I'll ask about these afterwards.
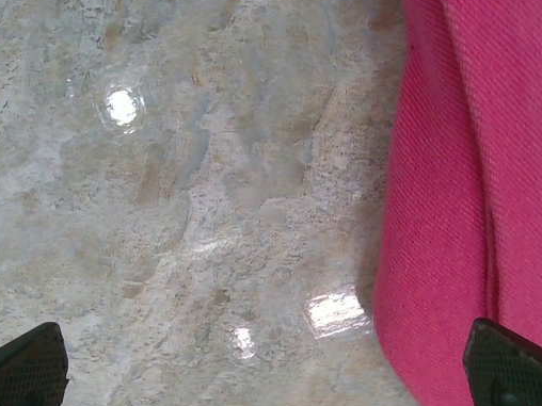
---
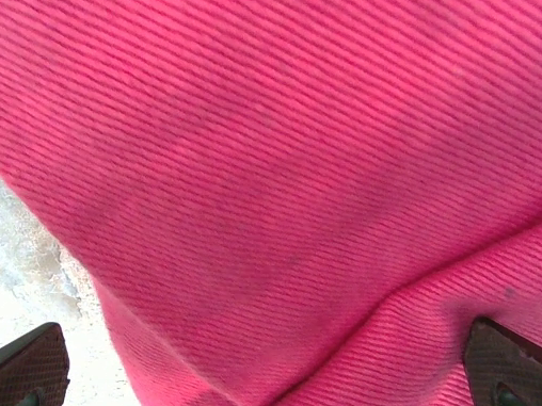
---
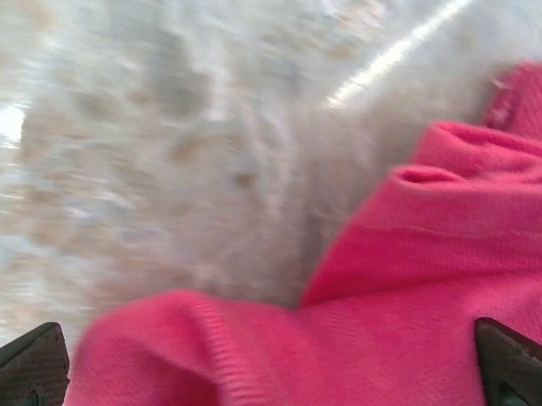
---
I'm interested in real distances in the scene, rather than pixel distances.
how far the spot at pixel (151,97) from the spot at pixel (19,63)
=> 1.1 in
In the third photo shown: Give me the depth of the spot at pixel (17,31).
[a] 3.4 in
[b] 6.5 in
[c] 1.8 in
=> [a] 3.4 in
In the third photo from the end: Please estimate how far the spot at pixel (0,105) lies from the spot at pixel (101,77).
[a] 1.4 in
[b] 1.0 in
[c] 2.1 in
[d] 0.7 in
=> [a] 1.4 in
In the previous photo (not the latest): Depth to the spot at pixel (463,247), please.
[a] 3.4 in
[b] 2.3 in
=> [a] 3.4 in
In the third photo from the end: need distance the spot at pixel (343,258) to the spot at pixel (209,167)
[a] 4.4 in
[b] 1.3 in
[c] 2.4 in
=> [c] 2.4 in
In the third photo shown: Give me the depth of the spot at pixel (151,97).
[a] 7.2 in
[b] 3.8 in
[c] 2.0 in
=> [b] 3.8 in
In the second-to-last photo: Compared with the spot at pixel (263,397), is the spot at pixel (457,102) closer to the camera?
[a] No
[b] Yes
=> [b] Yes
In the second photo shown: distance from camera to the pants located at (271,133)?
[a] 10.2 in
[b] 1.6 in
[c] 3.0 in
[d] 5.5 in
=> [c] 3.0 in
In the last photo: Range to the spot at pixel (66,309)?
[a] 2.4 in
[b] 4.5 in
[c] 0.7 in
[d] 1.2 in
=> [b] 4.5 in
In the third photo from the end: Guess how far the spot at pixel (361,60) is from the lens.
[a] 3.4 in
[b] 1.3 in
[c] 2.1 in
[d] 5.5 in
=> [d] 5.5 in
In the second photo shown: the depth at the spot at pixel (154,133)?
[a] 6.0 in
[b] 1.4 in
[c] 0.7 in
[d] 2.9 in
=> [d] 2.9 in
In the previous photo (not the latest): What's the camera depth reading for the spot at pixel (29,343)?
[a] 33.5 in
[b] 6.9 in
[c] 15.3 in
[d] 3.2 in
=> [d] 3.2 in
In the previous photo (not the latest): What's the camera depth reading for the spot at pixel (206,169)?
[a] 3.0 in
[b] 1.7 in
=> [a] 3.0 in
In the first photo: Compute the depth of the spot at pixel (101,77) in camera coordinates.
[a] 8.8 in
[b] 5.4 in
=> [b] 5.4 in
